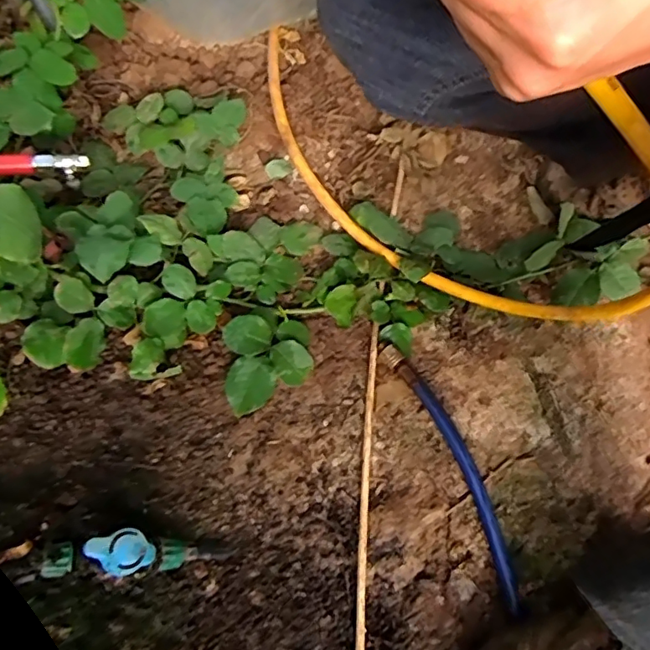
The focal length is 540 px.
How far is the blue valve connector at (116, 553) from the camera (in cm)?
39.5
